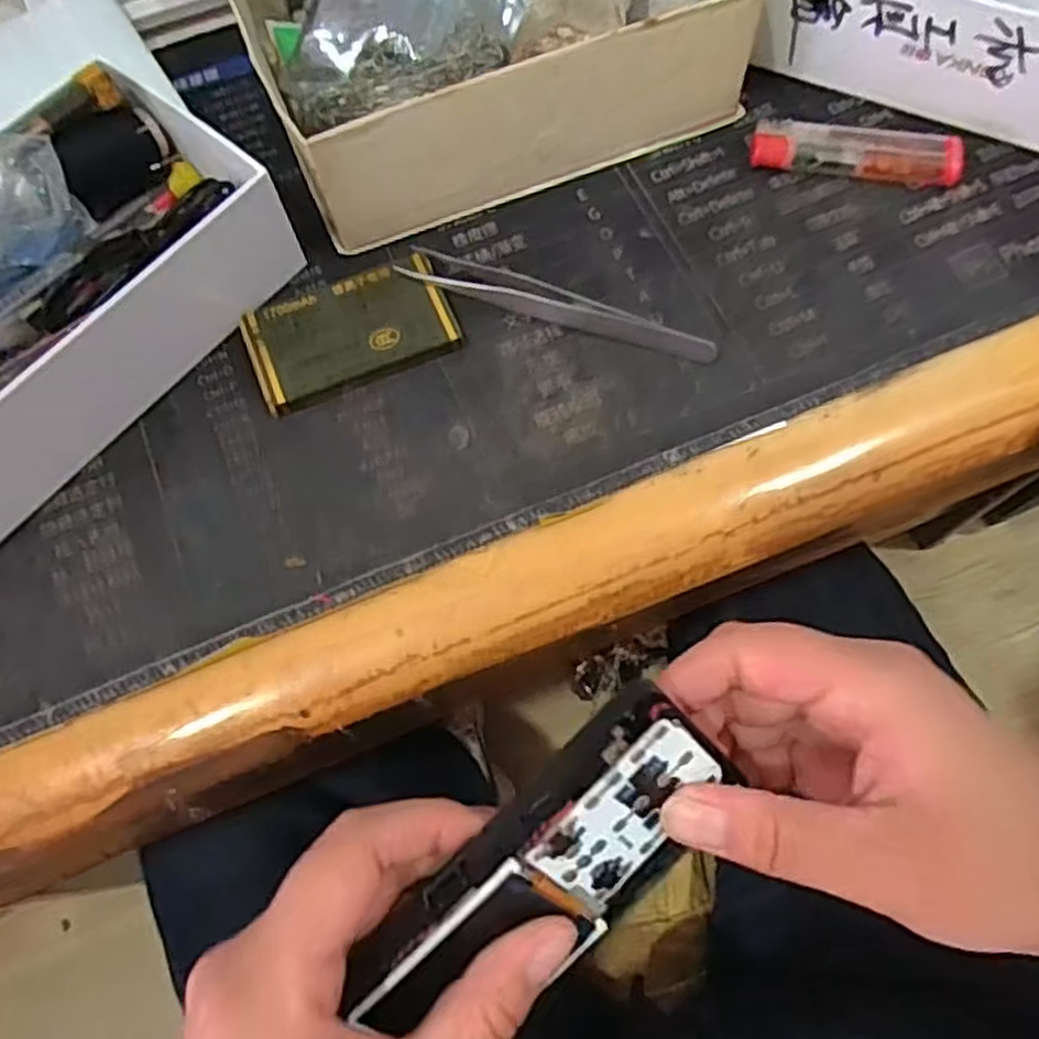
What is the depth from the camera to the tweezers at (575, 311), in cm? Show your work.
Opposite edges: (413, 251), (718, 354)
Real size across the line of sight ~ 12.8 cm
Apparent size = sqrt((718 - 413)**2 + (354 - 251)**2) = 322 px
Focal length ~ 800 px
Depth = focal length * real size / apparent size = 800 * 12.8 / 322 = 31.8 cm
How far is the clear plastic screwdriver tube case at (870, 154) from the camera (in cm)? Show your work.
Opposite edges: (748, 144), (965, 165)
Real size across the line of sight ~ 9.2 cm
Apparent size = sqrt((965 - 748)**2 + (165 - 144)**2) = 218 px
Depth = focal length * real size / apparent size = 800 * 9.2 / 218 = 33.8 cm
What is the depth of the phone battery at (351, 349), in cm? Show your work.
Opposite edges: (253, 369), (445, 295)
Real size across the line of sight ~ 8.2 cm
Apparent size = sqrt((445 - 253)**2 + (369 - 295)**2) = 206 px
Depth = focal length * real size / apparent size = 800 * 8.2 / 206 = 31.8 cm
